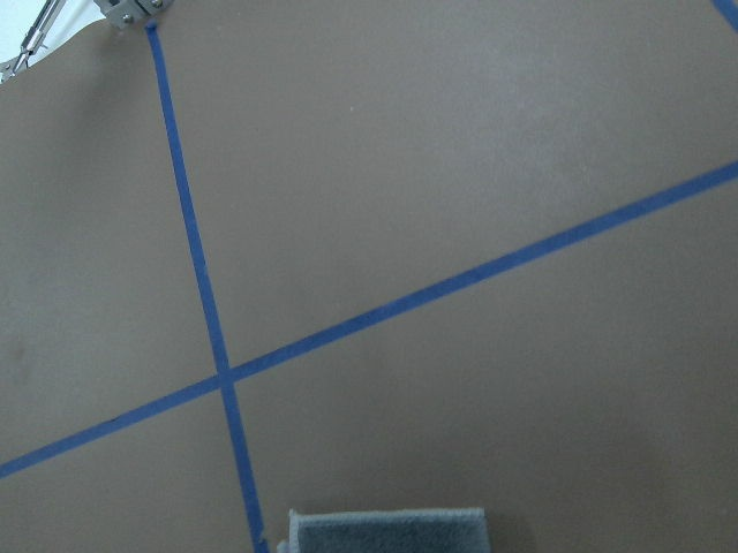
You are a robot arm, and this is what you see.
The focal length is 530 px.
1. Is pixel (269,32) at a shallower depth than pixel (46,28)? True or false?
true
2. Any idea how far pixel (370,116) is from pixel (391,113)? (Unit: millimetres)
~16 mm
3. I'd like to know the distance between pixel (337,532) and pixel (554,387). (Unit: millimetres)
~149 mm
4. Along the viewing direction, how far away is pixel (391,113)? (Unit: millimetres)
~390 mm
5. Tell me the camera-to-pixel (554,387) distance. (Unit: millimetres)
~298 mm
